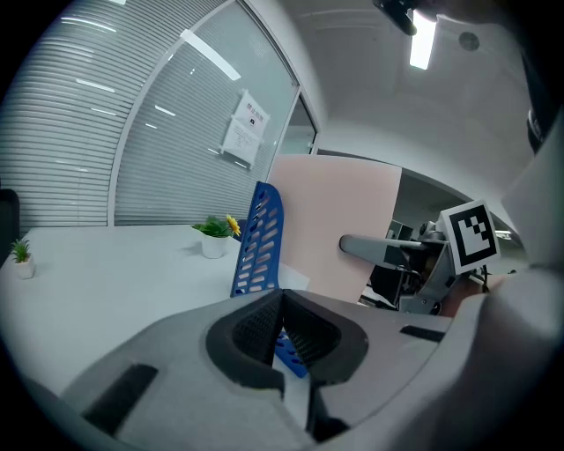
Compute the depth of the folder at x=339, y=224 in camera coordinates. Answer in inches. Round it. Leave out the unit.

7

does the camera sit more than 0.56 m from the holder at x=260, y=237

no

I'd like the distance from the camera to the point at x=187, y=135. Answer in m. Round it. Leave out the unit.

0.56

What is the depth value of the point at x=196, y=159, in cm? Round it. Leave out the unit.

67

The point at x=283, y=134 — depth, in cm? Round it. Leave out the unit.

121

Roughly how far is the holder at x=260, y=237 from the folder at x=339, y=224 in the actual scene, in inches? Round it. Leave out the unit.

6

